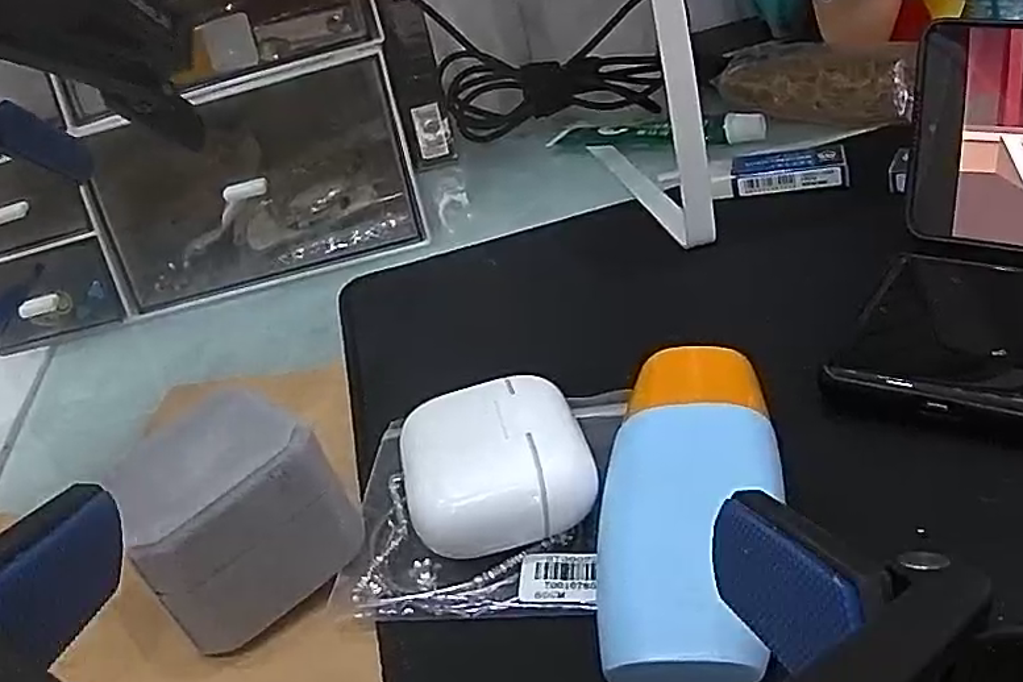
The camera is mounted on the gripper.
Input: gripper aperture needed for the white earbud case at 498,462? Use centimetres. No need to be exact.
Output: 4 cm
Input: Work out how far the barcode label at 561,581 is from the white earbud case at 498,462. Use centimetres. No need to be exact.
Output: 3 cm
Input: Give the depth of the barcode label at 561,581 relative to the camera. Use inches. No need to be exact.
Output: 8 in
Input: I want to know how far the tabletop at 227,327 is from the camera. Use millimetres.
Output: 402 mm
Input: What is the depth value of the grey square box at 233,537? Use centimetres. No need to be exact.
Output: 21 cm
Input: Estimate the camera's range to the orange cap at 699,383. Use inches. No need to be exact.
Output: 9 in
